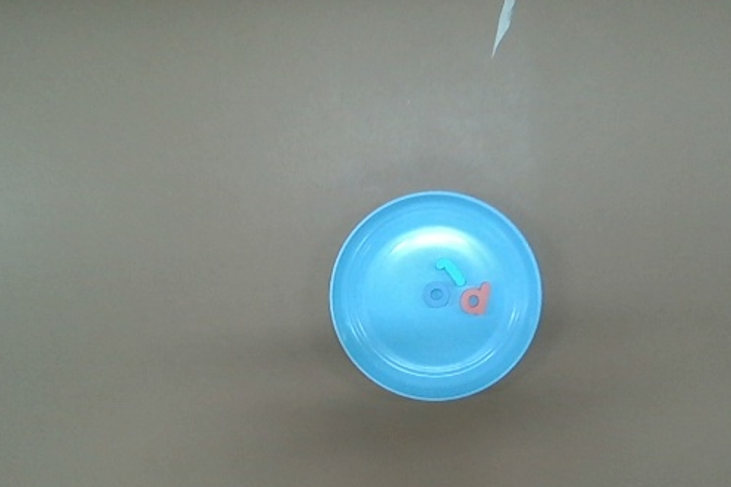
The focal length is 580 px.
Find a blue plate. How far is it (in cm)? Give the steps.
Pixel: (437, 290)
Endpoints: (330, 296), (542, 296)
Apparent span = 542 - 330 = 212 px
True span ~ 19.7 cm
Depth = focal length * true span / apparent span = 580 * 19.7 / 212 = 53.9 cm
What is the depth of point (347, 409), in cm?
57.6
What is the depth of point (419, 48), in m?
0.531
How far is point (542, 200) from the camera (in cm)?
54.1
